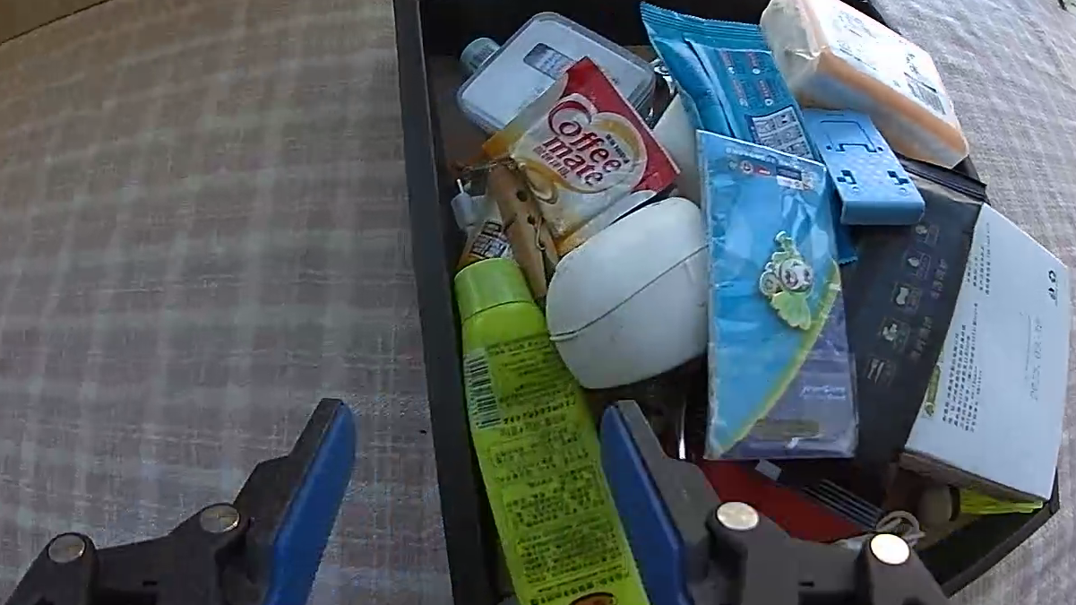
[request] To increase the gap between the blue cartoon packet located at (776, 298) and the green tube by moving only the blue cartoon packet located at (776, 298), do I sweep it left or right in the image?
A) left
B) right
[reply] B
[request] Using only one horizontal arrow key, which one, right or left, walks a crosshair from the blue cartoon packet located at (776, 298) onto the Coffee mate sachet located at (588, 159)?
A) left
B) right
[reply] A
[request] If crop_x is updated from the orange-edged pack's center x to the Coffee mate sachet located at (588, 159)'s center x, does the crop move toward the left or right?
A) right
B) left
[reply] B
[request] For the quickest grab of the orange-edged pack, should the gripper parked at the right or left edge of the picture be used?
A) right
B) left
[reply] A
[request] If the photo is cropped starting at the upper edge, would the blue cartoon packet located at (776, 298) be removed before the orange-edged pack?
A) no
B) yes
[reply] A
